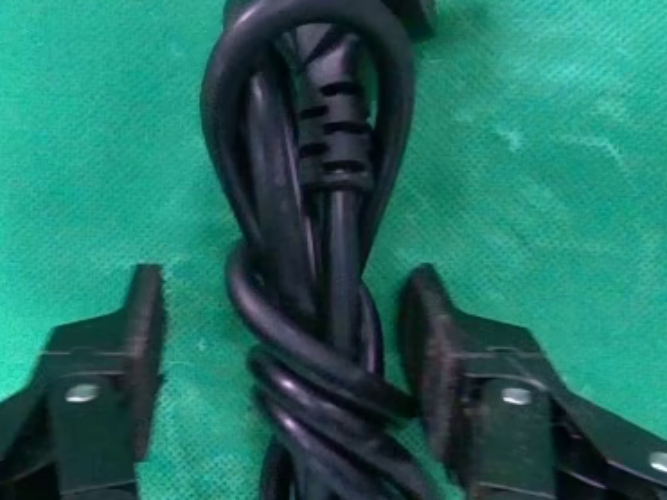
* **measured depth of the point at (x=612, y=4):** 16 centimeters.
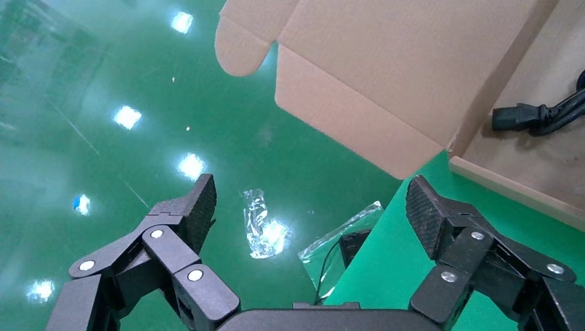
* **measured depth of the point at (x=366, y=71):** 24 centimeters.
